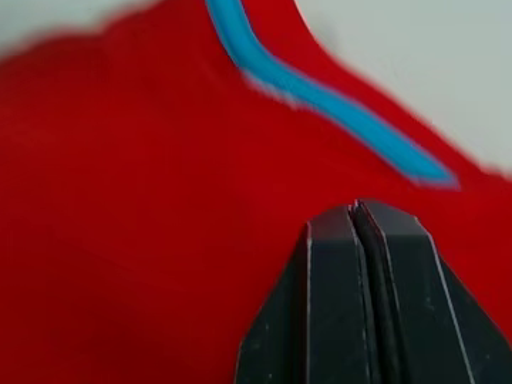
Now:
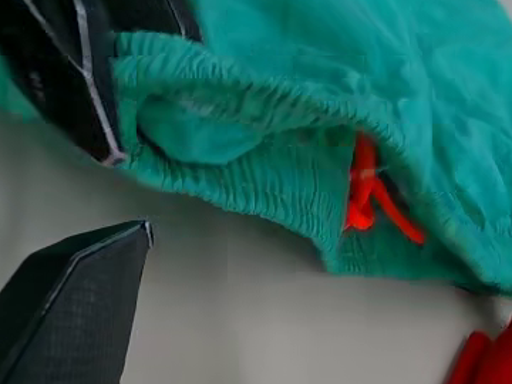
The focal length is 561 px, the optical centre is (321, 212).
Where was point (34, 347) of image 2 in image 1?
on the gripper
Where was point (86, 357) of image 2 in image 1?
on the gripper
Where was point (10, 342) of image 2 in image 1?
on the gripper
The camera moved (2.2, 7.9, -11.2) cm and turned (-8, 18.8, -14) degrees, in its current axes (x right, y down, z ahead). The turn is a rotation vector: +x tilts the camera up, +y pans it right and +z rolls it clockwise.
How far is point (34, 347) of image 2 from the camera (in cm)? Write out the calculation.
In image 1: it moves with the camera, so can't triangulate
Estimated depth ≈ 6.1 cm
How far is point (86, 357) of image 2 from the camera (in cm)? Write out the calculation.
In image 1: it moves with the camera, so can't triangulate
Estimated depth ≈ 7.3 cm
